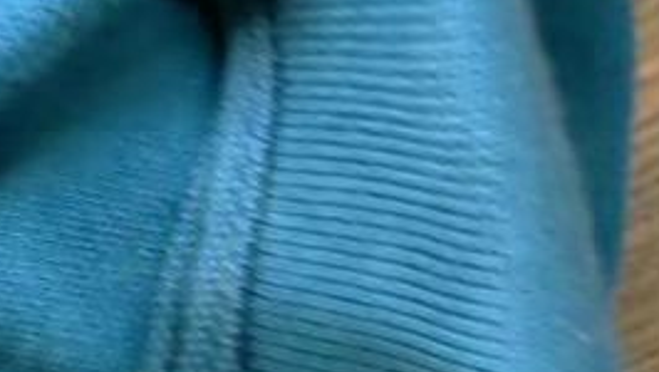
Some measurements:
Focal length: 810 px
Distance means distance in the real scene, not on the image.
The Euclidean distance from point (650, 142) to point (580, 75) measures 17 millimetres.
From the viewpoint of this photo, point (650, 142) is 125 millimetres away.
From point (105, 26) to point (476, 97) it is 46 millimetres.
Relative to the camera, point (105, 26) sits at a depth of 100 millimetres.
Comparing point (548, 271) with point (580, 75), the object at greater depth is point (580, 75).
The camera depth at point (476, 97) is 93 millimetres.
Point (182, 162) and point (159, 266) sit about 14 millimetres from each other.
